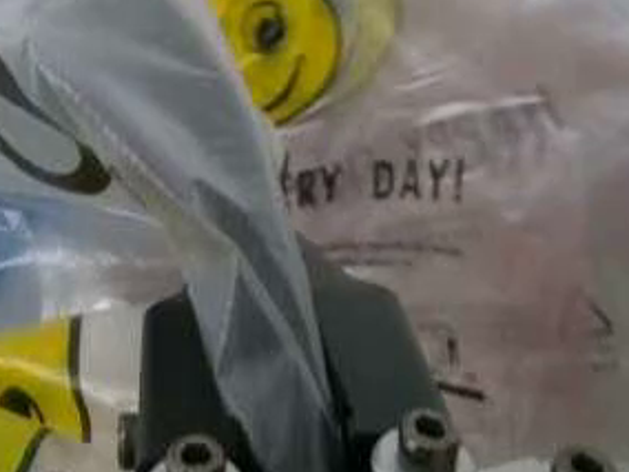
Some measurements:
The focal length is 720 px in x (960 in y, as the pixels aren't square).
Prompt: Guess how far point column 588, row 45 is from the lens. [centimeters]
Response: 26.9 cm from the camera.

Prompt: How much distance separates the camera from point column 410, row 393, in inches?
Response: Looks like 4.1 in.

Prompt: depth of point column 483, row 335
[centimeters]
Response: 32.8 cm, roughly.

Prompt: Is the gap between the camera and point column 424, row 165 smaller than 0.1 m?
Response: No.

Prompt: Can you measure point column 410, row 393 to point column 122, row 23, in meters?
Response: My estimate is 0.062 m.

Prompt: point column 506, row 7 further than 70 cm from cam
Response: No.

